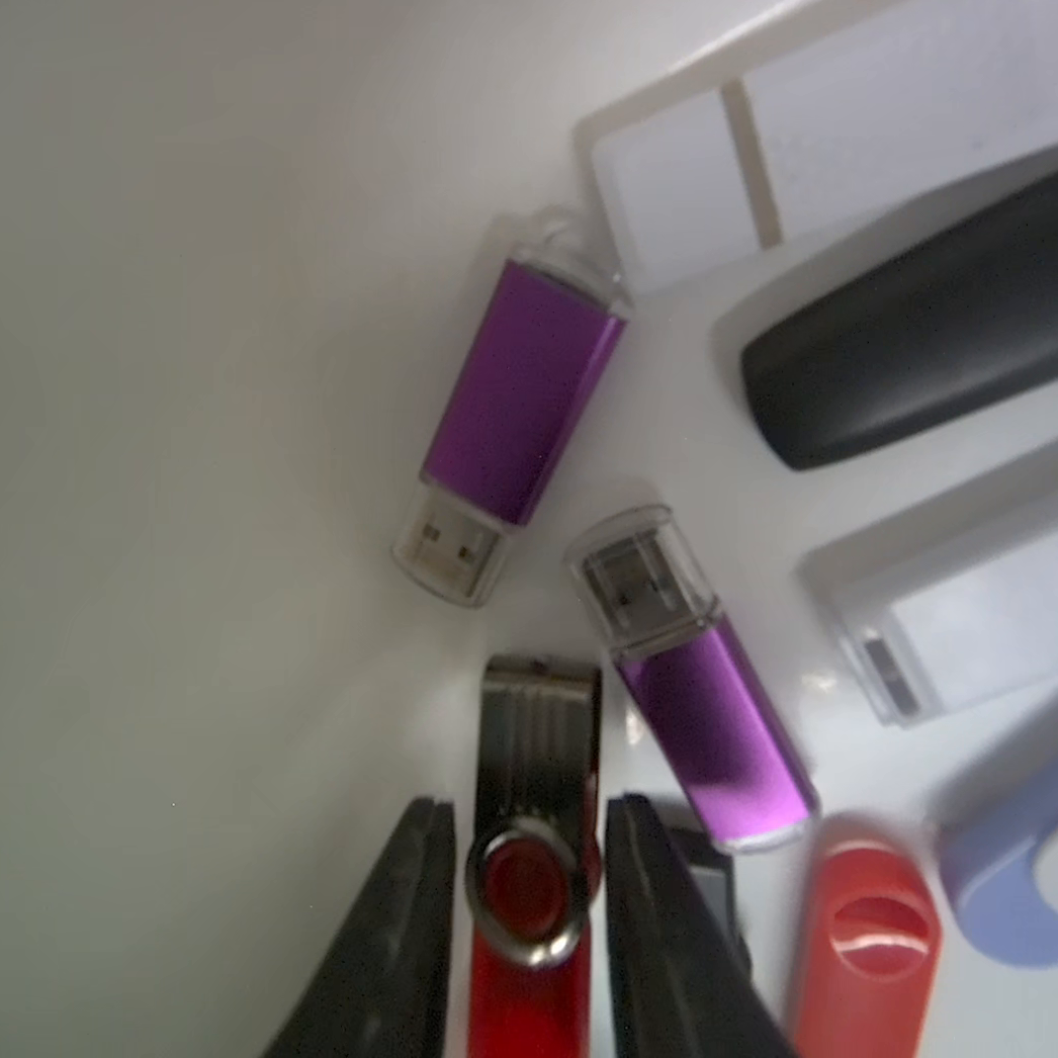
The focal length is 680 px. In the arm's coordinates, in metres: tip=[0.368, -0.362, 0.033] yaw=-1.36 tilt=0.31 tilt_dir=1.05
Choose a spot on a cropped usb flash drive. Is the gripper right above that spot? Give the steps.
Cropped usb flash drive: pixel (531, 881)
Going straight down, the gripper lands at: (536, 827)
Offset right in the picture ≈ 0.001 m
Offset up in the picture ≈ 0.001 m
Picture right, in the arm's axes = (cos(yaw), sin(yaw)) = (cos(-1.36), sin(-1.36)) = (0.209, -0.978)
Picture up, in the arm's axes = (-sin(yaw), cos(yaw)) = (0.978, 0.209)
Move = offset right · picture right + offset up · picture up = 0.001 · (0.209, -0.978) + 0.001 · (0.978, 0.209) = (0.001, -0.001) m
New position = tip + move = (0.368, -0.362) + (0.001, -0.001) = (0.369, -0.363) m
Length of the move = √(0.001² + (-0.001)²) = 0.001 m
Lined up (within 0.02 m)? 0.001 < 0.02, so yes
